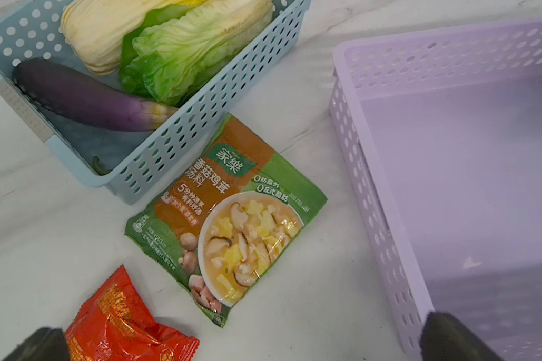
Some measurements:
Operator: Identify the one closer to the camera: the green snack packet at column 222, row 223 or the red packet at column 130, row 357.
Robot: The red packet sits closer.
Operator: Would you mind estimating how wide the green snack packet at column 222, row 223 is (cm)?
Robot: That'd be about 14.3 centimetres.
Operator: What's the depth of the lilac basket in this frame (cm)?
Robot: The lilac basket sits about 32.7 centimetres away.
